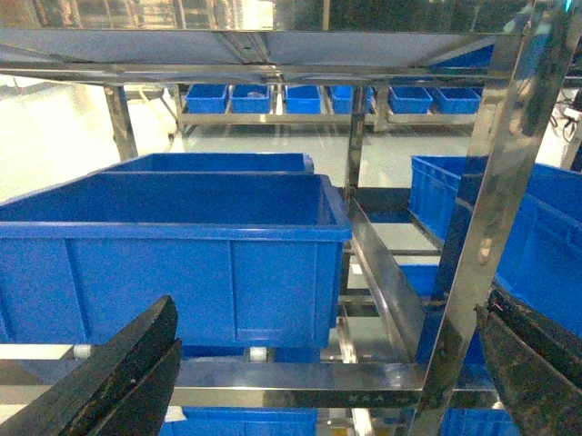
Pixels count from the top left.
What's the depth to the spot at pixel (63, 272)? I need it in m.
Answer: about 0.440 m
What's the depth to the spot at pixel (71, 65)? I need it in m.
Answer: about 0.502 m
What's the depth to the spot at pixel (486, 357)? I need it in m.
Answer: about 0.099 m
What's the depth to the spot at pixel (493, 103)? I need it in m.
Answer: about 0.273 m
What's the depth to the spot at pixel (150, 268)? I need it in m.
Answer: about 0.435 m
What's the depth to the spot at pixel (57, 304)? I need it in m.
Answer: about 0.457 m
